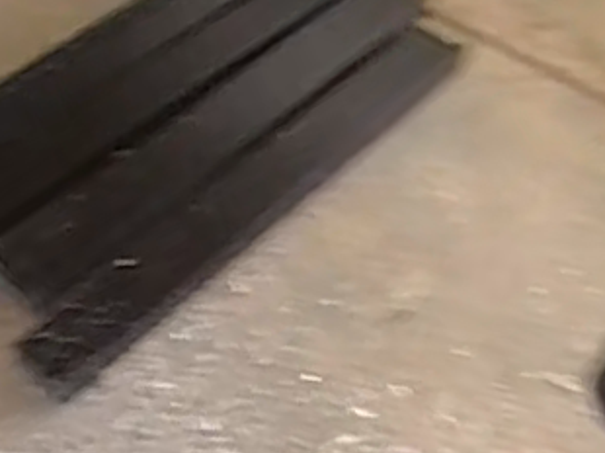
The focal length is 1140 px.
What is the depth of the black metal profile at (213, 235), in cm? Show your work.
Edge pixels: (34, 377), (437, 34)
Actual size ≈ 34.0 cm
Apparent size = √((437 − 34)² + (377 − 34)²) = 529 px
Depth = focal length × actual size / apparent size = 1140 × 34.0 / 529 = 73.3 cm
